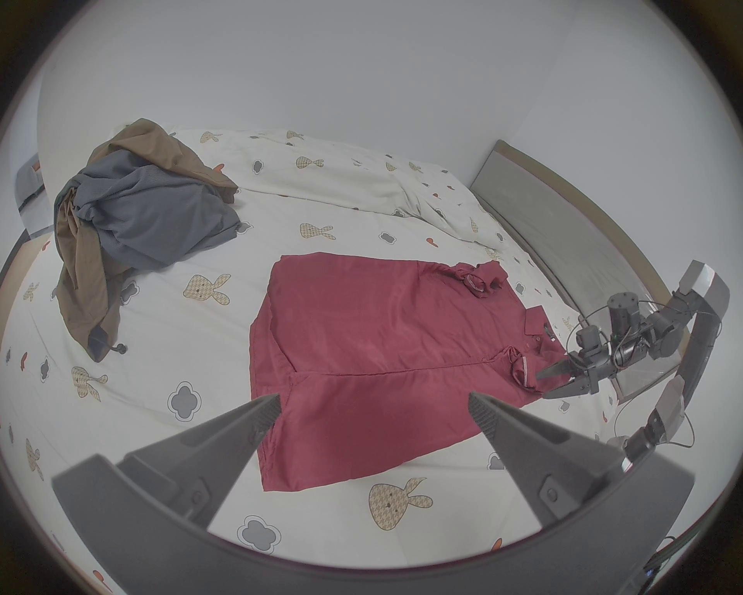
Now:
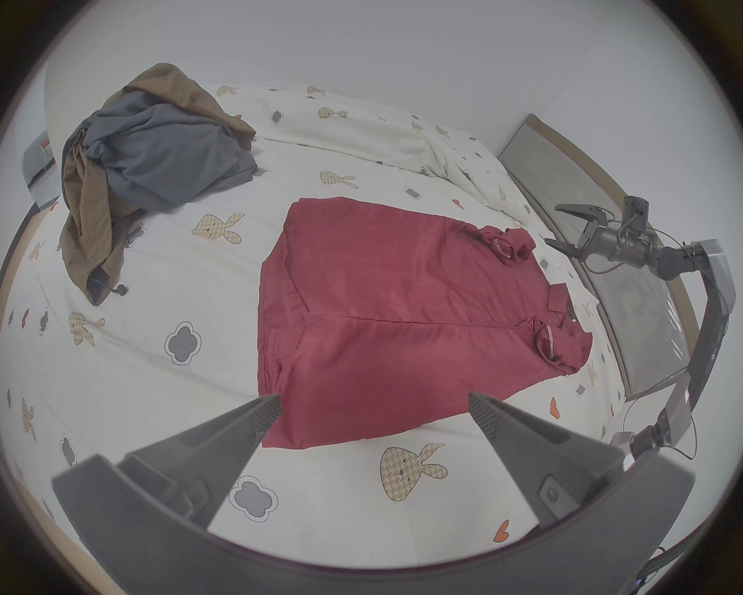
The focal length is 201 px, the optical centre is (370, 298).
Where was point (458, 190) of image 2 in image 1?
[431, 227]
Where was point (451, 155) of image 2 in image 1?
[423, 195]
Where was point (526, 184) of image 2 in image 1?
[498, 209]
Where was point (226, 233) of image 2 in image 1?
[215, 294]
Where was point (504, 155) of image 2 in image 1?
[475, 183]
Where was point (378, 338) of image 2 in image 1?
[358, 389]
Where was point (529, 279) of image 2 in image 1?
[504, 308]
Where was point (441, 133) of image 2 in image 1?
[414, 169]
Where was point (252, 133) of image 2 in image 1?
[234, 187]
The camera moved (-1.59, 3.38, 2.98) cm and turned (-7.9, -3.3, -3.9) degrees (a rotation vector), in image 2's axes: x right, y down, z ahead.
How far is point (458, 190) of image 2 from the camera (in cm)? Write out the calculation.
Match in image 1: (431, 227)
Lens distortion: too large to triangulate
Depth ≈ 53.4 cm
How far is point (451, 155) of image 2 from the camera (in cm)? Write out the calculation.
Match in image 1: (423, 195)
Lens distortion: too large to triangulate
Depth ≈ 50.5 cm
